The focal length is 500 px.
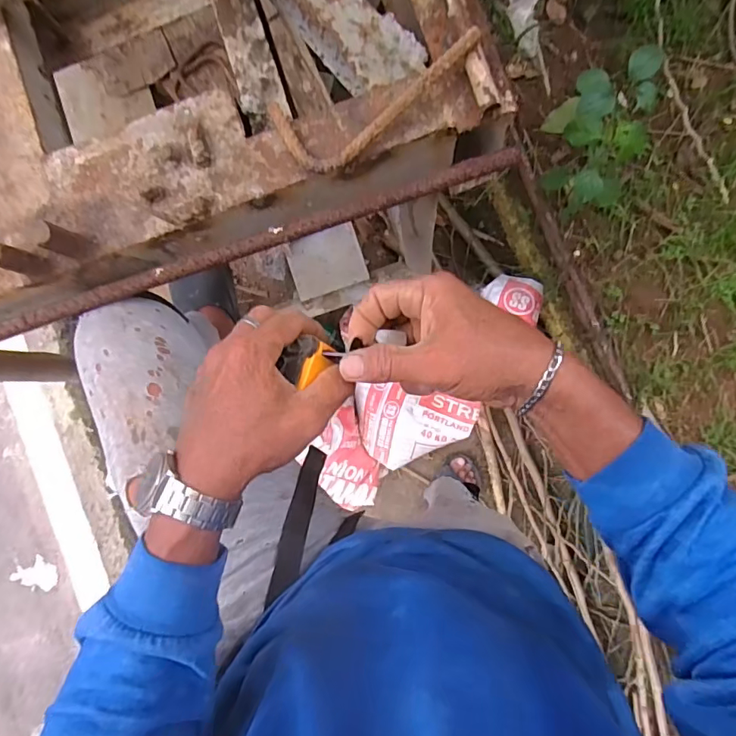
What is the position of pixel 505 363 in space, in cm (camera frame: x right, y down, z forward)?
(8.1, -0.2, 29.4)

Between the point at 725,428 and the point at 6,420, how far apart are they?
189.8cm

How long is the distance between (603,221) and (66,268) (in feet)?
2.890

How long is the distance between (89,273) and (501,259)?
1.056m

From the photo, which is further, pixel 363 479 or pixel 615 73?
pixel 363 479

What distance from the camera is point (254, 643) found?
39.2 centimetres

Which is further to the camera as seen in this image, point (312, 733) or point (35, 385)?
point (35, 385)

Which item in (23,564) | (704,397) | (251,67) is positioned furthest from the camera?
(23,564)

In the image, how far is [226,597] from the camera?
0.432 m

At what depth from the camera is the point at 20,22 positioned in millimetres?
480

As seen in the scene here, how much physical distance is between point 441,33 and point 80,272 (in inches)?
14.53

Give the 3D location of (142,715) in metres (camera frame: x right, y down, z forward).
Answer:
(-0.127, 0.196, 0.284)

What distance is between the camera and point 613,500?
0.298 metres

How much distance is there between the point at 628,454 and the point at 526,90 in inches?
36.19

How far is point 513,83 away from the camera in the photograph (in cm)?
97.5

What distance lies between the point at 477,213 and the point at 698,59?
523mm

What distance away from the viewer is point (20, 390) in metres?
1.547

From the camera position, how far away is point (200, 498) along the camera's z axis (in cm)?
29.1

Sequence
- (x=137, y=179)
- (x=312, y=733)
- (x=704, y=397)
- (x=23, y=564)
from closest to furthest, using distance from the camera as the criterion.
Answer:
(x=312, y=733)
(x=137, y=179)
(x=704, y=397)
(x=23, y=564)

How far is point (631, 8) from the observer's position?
93.4 cm

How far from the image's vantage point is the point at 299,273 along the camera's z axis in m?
0.966

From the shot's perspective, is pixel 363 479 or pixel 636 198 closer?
pixel 636 198

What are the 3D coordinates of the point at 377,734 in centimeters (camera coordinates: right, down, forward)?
(0.5, 18.6, 25.6)
